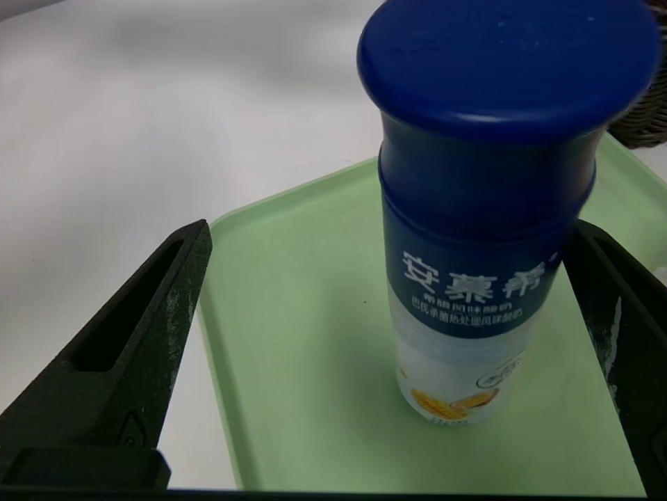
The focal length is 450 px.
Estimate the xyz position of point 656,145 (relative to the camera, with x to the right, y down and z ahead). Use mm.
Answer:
(207, -68, 283)

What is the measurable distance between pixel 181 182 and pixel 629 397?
30.8cm

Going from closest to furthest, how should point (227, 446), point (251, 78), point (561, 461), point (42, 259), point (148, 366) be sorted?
1. point (148, 366)
2. point (561, 461)
3. point (227, 446)
4. point (42, 259)
5. point (251, 78)

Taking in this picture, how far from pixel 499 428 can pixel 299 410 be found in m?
0.095

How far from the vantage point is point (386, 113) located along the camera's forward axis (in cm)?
7.9

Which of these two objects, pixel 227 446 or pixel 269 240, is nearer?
pixel 227 446

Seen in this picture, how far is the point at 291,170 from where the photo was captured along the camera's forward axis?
32.2cm

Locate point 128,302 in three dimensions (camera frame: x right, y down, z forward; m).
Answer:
(-0.040, 0.010, 0.088)

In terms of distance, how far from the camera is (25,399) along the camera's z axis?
6.7 centimetres

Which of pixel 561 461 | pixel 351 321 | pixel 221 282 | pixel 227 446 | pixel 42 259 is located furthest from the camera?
pixel 42 259

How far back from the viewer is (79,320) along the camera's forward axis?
27.4cm

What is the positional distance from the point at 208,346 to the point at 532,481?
0.167 meters

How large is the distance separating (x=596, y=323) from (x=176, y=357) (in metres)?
0.090

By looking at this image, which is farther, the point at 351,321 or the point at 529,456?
the point at 351,321

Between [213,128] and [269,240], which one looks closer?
[269,240]

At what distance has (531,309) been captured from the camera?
4.73 inches

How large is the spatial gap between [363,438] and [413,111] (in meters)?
0.176

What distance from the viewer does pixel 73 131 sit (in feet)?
1.270

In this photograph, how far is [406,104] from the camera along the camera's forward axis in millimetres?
74

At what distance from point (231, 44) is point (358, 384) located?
1.147 ft

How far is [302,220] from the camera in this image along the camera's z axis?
291 mm

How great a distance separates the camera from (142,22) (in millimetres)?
481

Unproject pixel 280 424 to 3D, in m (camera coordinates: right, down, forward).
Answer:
(-0.026, 0.085, 0.220)
